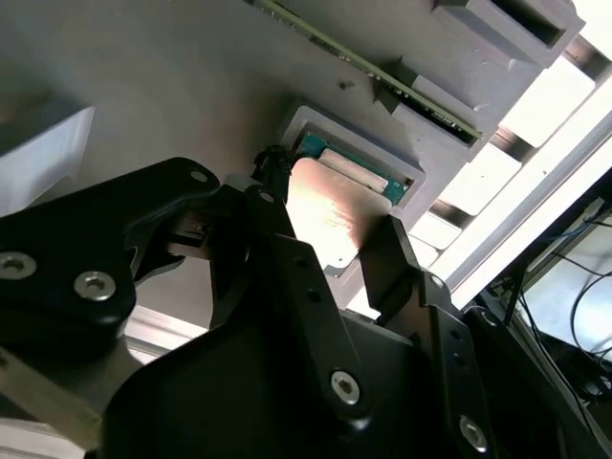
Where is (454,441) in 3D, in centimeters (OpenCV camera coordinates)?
(2.6, 3.7, 6.5)

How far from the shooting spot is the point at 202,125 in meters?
0.148

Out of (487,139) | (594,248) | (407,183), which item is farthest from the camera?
(594,248)

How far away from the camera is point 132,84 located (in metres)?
0.139

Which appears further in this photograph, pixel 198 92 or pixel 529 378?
pixel 198 92

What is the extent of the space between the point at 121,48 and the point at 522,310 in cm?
128.0

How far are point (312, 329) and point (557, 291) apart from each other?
1359 mm

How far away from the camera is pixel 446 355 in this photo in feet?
0.284

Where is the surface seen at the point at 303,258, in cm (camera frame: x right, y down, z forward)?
(0.0, 0.8, 9.3)

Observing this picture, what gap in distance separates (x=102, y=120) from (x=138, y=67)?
0.087 feet

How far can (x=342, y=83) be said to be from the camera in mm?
141

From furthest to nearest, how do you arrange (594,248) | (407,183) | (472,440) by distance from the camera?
(594,248) → (407,183) → (472,440)

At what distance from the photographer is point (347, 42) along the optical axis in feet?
0.435

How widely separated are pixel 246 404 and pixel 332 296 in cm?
3.2

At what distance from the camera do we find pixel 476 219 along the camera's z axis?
18.3cm

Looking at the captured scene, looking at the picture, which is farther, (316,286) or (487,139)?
(487,139)

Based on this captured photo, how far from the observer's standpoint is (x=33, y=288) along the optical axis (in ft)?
0.198

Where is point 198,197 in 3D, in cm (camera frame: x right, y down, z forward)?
(-2.9, -0.8, 10.3)

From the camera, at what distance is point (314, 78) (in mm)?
140

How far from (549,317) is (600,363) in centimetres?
40.4

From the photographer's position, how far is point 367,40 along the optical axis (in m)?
0.132

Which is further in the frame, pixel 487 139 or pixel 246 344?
pixel 487 139

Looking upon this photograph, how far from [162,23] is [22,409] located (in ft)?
0.396
